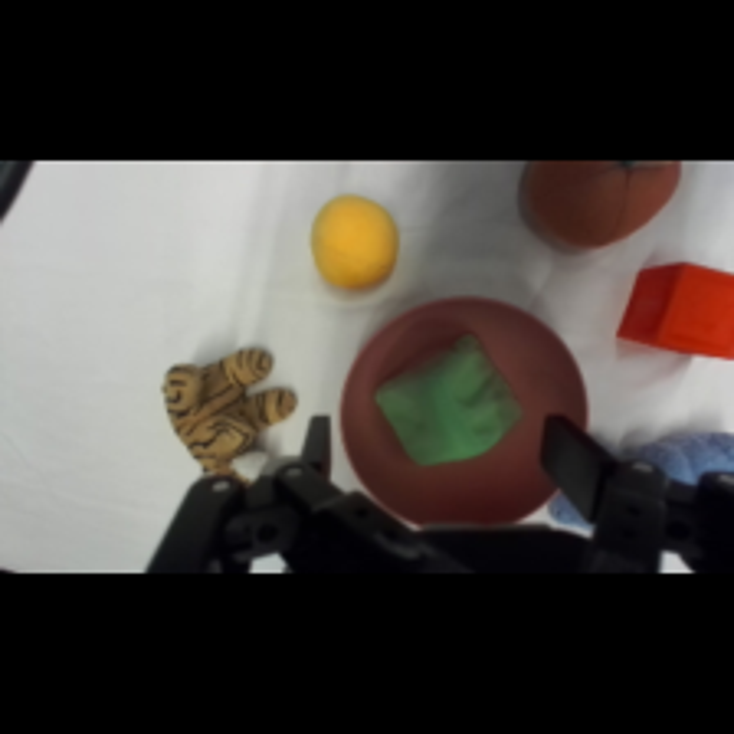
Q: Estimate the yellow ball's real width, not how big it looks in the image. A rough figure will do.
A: 6cm wide.
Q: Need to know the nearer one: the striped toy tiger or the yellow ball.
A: The nearer one is the yellow ball.
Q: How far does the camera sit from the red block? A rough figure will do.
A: That's 28cm.
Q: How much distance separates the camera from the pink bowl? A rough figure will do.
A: Around 33cm.
